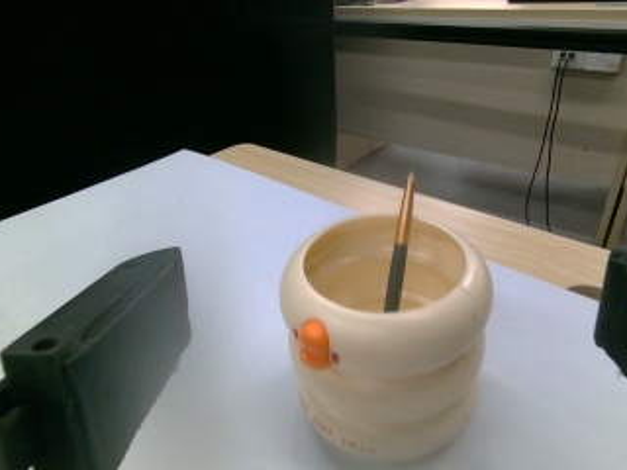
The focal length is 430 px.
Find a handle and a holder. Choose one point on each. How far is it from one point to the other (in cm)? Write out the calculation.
Handle: at (398, 241), depth: about 22.9 cm
Holder: at (388, 343), depth: about 17.4 cm
Difference in the image plane: about 4.2 cm
Depth difference = 22.9 - 17.4 = 5.5 cm
Total distance = sqrt(difference in the image plane^2 + depth difference^2) = sqrt(4.2^2 + 5.5^2) = 6.9 cm
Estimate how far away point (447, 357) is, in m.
0.183
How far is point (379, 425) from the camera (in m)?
0.206
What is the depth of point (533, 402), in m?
0.246
